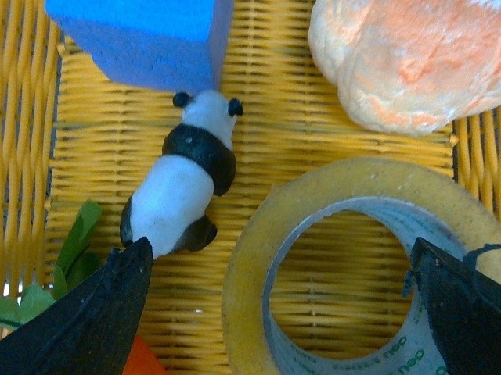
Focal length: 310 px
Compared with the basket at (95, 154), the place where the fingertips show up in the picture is lower.
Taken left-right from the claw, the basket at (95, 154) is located 94 mm to the left.
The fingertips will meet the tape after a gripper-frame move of 51 mm to the right, 7 mm up and 17 mm forward.
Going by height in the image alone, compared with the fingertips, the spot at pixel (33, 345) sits lower.
